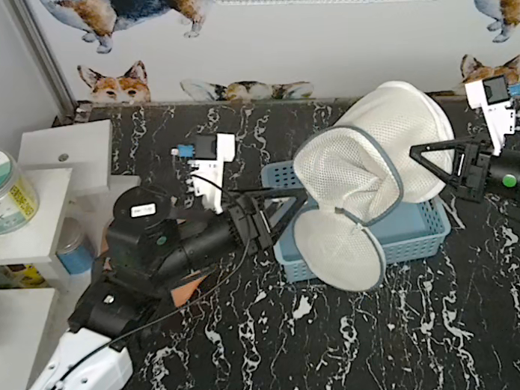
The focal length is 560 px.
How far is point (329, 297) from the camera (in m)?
0.94
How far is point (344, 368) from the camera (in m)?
0.87
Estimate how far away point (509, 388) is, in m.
0.85
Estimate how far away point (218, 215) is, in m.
0.63
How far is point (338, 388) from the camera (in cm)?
85.0
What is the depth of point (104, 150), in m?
0.95
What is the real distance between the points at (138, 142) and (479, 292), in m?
0.74
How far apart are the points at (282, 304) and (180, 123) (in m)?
0.48
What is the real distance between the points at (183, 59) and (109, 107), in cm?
21.3
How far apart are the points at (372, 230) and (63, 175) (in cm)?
46.1
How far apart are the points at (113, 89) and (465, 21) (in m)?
0.77
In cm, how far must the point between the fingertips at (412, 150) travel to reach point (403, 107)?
5.9
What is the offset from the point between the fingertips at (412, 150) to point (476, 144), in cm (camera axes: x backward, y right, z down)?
5.5, 6.5, -0.8
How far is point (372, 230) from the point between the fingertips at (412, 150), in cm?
13.5
